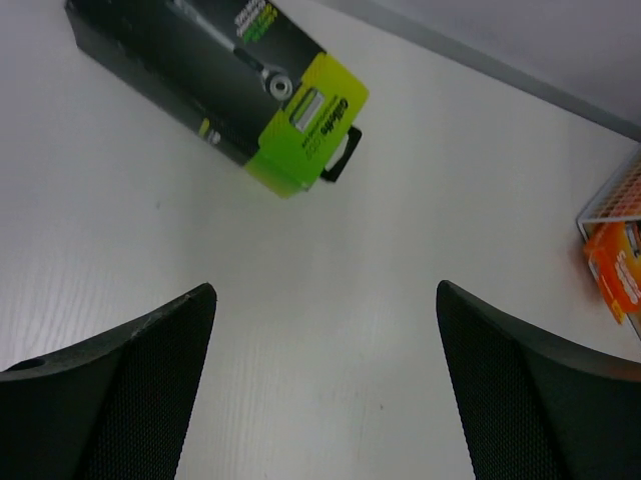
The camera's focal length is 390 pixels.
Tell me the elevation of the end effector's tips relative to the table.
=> 174 millimeters
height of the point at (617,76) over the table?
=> 42 millimeters
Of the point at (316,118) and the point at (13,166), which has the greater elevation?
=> The point at (316,118)
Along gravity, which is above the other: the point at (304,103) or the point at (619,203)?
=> The point at (304,103)
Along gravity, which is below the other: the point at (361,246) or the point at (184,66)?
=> The point at (361,246)
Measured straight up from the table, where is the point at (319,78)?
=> 53 millimeters
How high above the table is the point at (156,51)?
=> 53 millimeters
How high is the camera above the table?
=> 311 millimeters
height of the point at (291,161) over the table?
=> 52 millimeters
